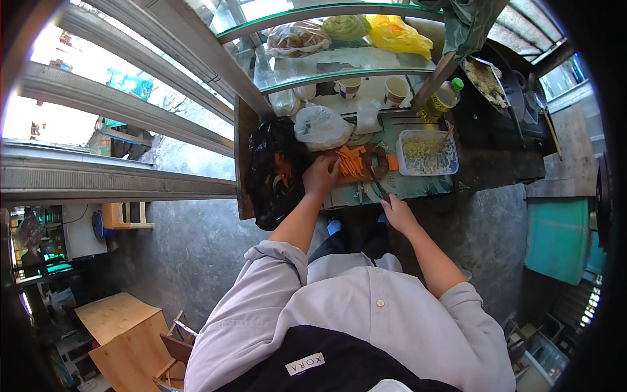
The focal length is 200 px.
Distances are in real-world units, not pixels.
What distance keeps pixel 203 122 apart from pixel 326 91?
1.46 metres

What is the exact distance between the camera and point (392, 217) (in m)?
0.48

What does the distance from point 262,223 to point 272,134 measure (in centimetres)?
24.5

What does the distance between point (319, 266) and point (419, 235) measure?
0.831ft

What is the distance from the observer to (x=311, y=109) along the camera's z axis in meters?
0.51

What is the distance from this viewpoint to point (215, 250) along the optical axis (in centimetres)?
151.0

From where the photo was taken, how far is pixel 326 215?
4.399 feet

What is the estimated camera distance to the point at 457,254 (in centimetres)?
122.2

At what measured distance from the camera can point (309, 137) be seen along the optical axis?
52.2 cm

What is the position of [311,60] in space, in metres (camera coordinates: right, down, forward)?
(0.020, -0.455, 0.531)

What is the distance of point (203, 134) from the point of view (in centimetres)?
40.3

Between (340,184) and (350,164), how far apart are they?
0.234 feet

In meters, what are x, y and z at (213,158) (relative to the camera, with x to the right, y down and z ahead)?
(-0.735, -0.343, 1.462)

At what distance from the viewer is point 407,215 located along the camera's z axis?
1.514 ft

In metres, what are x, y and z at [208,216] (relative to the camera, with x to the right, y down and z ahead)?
(-0.794, 0.116, 1.507)

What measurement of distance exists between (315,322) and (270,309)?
0.204 feet

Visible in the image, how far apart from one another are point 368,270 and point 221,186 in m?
0.36

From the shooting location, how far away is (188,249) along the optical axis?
154.1 cm
